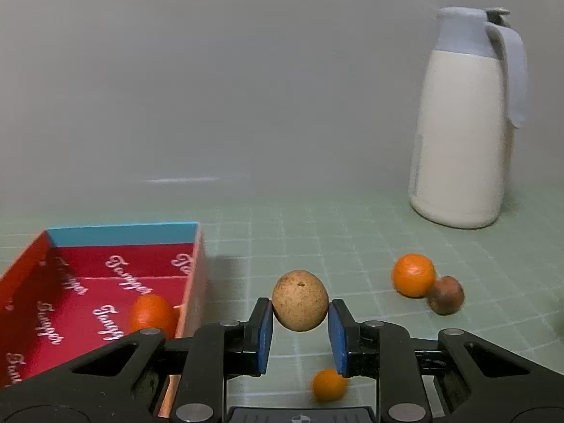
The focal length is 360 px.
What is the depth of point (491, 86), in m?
0.33
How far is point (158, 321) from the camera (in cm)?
22.9
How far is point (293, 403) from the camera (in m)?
0.21
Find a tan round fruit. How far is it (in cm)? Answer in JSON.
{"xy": [300, 298], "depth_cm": 13.3}
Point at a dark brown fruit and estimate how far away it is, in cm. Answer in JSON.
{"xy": [445, 298], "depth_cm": 26.8}
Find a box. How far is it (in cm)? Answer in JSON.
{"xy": [60, 302], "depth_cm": 27.3}
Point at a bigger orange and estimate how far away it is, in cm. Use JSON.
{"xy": [413, 276], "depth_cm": 28.9}
